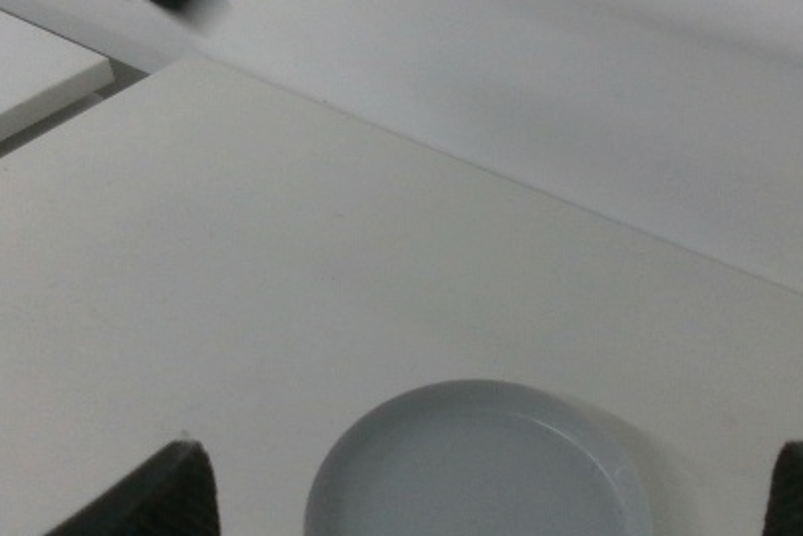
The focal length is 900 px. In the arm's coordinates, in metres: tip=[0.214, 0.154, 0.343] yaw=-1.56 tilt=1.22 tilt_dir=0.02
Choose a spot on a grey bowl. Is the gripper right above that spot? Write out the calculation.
Grey bowl: at (480, 523)
Where the gripper would land: below the image
Error right in the image: about 0.013 m
Error up in the image: about 0.224 m
Image right, in the arm's axes = (cos(yaw), sin(yaw)) = (cos(-1.56), sin(-1.56)) = (0.011, -1.000)
Image up, in the arm's axes = (-sin(yaw), cos(yaw)) = (1.000, 0.011)
Move = error right * image right + error up * image up = 0.013 * (0.011, -1.000) + 0.224 * (1.000, 0.011) = (0.224, -0.011) m
Goal = tip + move = (0.214, 0.154) + (0.224, -0.011) = (0.438, 0.143) m
Distance to move = sqrt(0.224^2 + (-0.011)^2) = 0.224 m
Lined up (within 0.02 m)? 0.224 >= 0.02, so no
